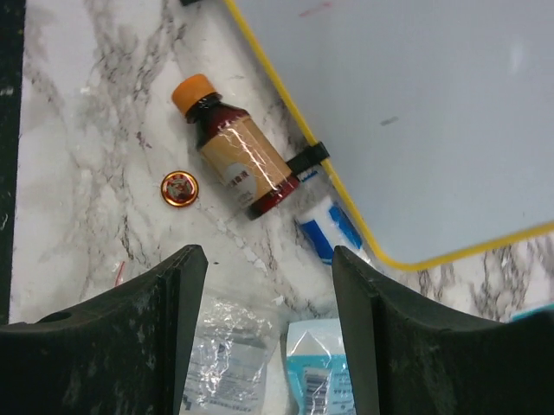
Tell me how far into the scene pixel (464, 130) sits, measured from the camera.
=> Roughly 19.7 cm
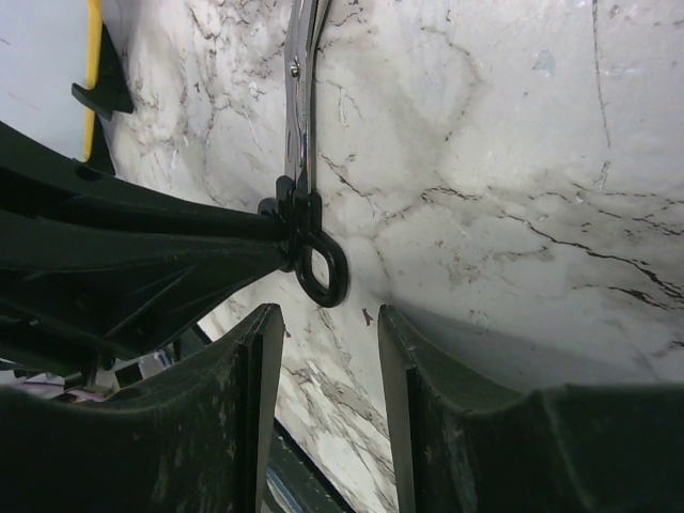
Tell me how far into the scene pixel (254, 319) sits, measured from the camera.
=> Roughly 12.6 cm
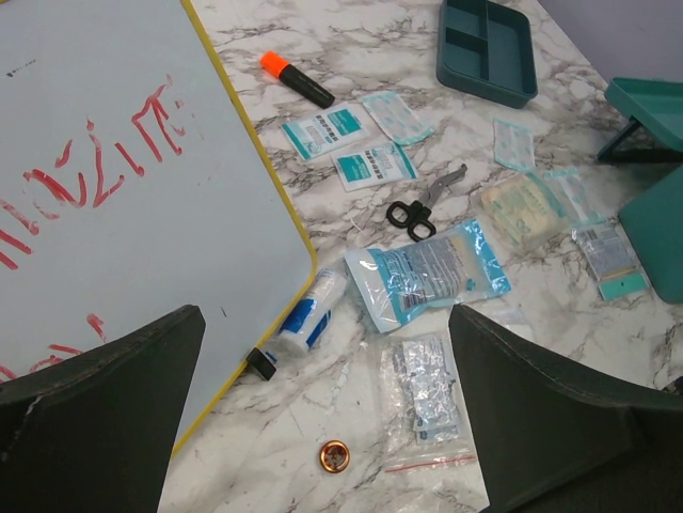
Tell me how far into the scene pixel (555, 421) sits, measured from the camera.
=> Roughly 7.6 cm
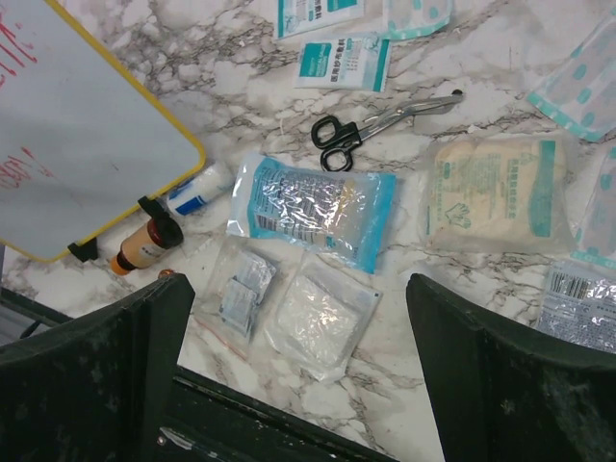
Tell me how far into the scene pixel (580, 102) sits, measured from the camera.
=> Roughly 29.1 cm
